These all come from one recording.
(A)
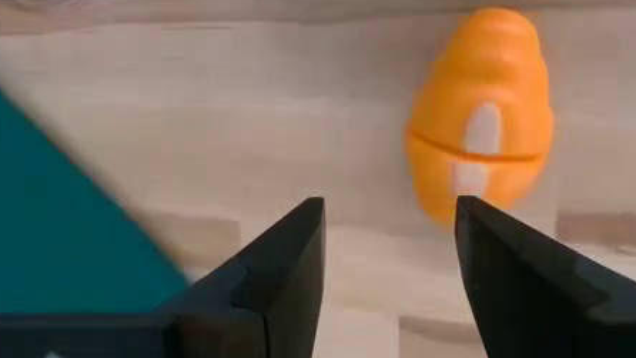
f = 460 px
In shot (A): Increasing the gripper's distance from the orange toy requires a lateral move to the left.
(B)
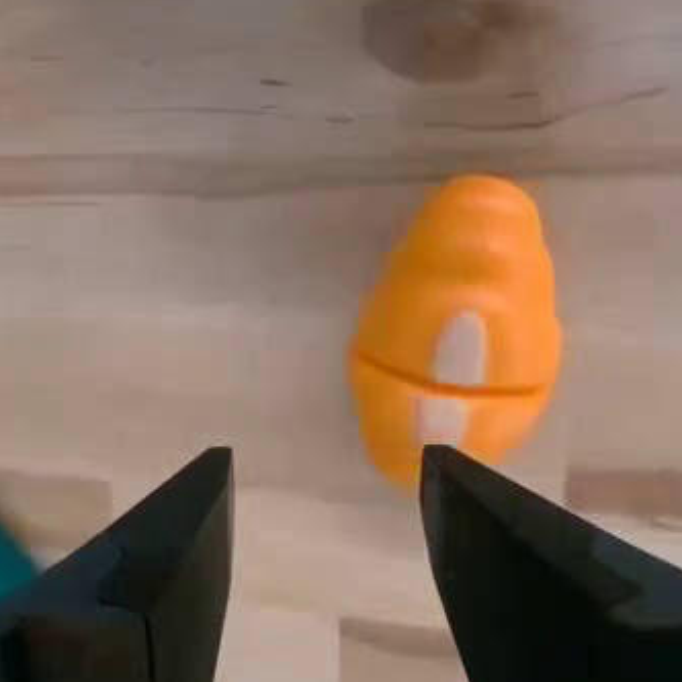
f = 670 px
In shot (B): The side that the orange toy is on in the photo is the right.
